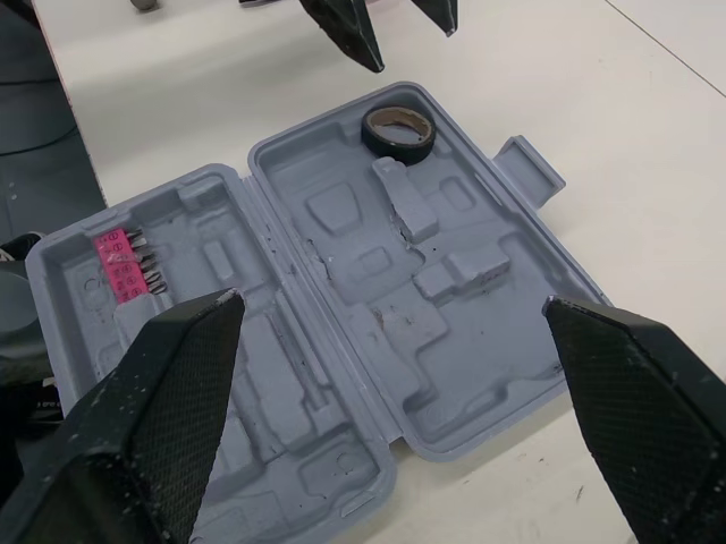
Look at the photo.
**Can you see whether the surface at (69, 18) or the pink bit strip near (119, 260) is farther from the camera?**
the surface at (69, 18)

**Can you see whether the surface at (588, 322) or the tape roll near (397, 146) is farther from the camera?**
the tape roll near (397, 146)

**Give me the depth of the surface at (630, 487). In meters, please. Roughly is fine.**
about 0.07 m

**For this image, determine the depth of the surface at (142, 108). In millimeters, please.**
about 301 mm

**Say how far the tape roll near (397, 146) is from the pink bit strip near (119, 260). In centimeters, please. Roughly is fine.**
about 16 cm

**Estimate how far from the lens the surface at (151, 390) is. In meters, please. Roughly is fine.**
about 0.06 m

